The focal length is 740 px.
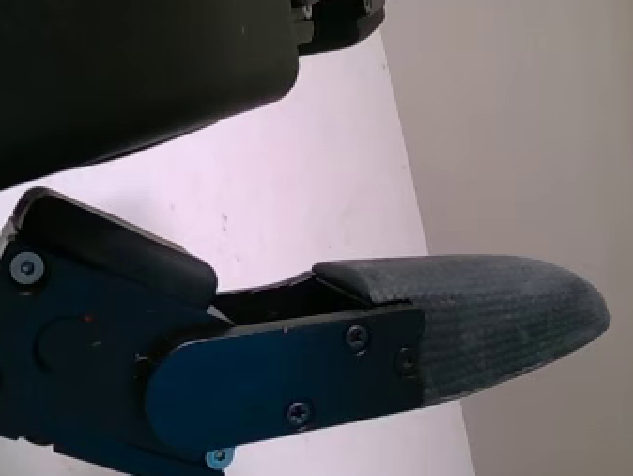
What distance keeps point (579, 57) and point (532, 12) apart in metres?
0.043

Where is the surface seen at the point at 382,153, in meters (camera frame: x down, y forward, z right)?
(-0.057, 0.506, 0.043)

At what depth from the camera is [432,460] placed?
0.544 meters

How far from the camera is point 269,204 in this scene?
13.87 inches

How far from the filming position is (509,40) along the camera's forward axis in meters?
0.512

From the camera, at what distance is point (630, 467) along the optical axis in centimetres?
62.5

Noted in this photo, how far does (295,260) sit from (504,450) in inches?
14.32

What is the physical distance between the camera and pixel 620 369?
0.592 m

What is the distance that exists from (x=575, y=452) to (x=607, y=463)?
1.03 inches

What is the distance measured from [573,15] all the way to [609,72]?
0.144ft

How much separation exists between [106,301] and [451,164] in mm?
493

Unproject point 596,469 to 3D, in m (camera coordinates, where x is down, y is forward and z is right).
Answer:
(0.192, 0.633, 0.231)

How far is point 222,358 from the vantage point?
85 millimetres

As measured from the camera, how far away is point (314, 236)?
396mm

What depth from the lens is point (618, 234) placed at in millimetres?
549

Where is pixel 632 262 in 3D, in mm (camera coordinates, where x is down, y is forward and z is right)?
(18, 555, 225)

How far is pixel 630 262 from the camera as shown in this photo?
0.555 m

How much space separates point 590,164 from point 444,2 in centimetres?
15.1
